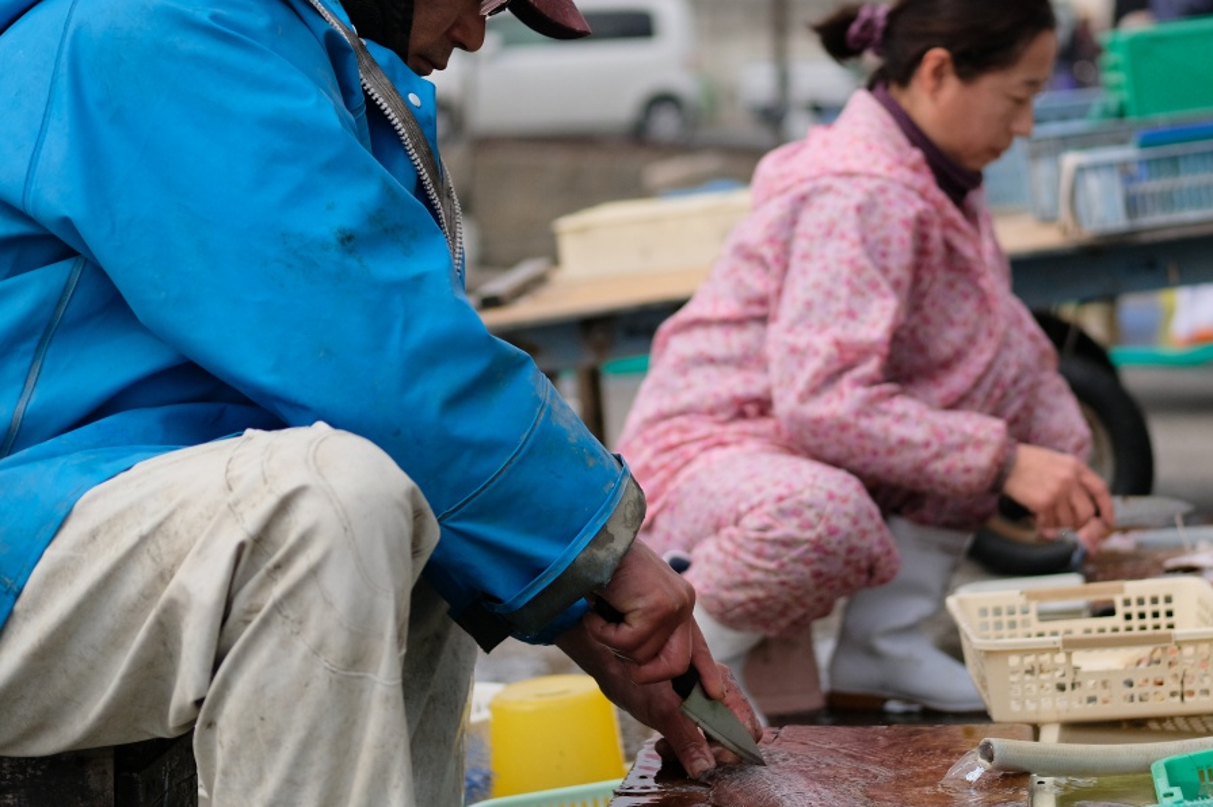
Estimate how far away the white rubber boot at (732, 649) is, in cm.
359.4
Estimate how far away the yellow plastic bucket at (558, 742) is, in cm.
302.0
